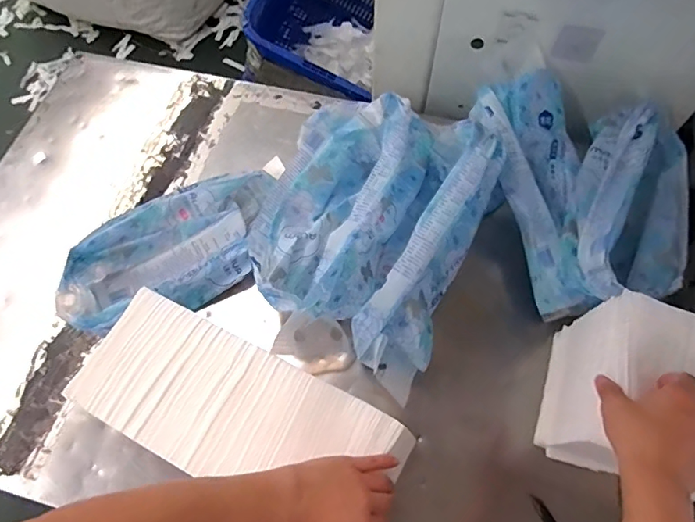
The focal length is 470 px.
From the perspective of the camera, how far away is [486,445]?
2.073 feet

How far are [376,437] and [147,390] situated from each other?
271 mm

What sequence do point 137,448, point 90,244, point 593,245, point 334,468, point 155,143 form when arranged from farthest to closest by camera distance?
point 155,143, point 90,244, point 137,448, point 593,245, point 334,468

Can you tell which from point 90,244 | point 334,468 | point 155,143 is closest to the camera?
point 334,468

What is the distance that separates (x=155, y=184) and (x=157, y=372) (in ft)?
1.173

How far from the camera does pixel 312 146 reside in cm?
68.1

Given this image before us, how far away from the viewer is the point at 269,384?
0.546m

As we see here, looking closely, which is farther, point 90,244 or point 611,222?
point 90,244

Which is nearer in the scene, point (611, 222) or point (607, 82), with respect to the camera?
point (611, 222)

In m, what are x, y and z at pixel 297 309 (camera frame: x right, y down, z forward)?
(-0.059, 0.058, 0.554)

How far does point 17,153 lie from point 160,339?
500 mm

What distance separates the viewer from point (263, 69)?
4.572 feet

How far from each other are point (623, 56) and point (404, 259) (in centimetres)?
43.0

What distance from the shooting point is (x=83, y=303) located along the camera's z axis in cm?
64.1

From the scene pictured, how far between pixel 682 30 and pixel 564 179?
22.6 centimetres

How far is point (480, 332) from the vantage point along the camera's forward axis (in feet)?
2.241

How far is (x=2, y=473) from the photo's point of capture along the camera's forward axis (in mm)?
592

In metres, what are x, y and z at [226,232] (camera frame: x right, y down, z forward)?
(-0.183, -0.043, 0.701)

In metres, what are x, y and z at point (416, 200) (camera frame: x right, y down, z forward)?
(0.100, -0.087, 0.672)

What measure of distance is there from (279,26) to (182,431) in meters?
1.755

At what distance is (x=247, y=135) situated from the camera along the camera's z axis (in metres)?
0.815

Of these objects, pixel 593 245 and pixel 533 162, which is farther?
pixel 533 162

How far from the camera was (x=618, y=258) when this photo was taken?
0.621 m
